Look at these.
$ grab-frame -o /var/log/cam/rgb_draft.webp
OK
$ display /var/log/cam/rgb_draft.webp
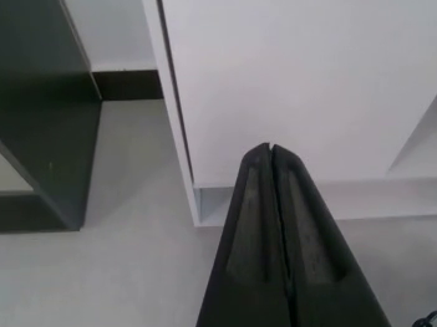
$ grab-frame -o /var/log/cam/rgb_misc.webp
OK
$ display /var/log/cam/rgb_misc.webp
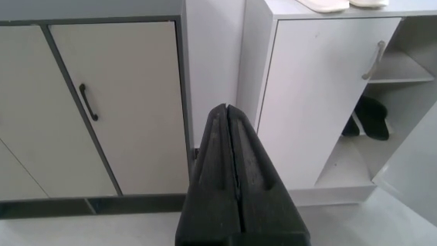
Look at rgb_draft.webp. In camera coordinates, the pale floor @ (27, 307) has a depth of 0.534 metres.
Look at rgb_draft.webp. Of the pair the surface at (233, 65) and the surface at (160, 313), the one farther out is the surface at (160, 313).
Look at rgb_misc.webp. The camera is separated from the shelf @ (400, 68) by 0.672 metres.
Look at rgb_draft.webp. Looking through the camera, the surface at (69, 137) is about 0.560 metres away.
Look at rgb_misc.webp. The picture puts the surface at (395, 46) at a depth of 0.755 metres.
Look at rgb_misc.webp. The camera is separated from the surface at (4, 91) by 0.487 metres.
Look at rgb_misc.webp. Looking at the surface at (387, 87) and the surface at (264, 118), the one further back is the surface at (387, 87).
